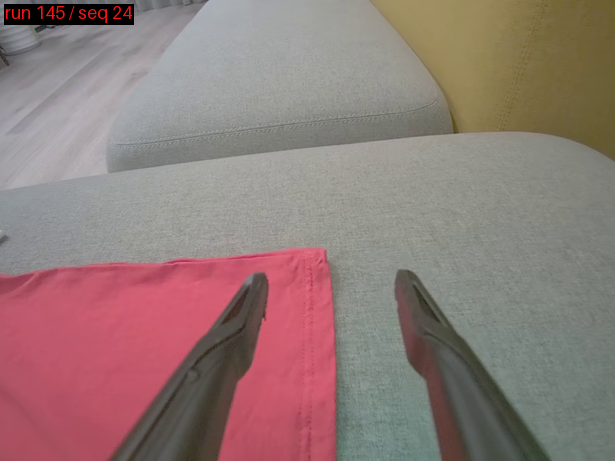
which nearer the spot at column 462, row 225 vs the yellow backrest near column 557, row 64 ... The spot at column 462, row 225.
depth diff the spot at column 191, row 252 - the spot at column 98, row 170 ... -872 millimetres.
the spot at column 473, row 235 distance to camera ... 220 millimetres.
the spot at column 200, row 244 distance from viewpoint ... 237 millimetres.
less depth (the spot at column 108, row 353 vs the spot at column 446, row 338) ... The spot at column 446, row 338.
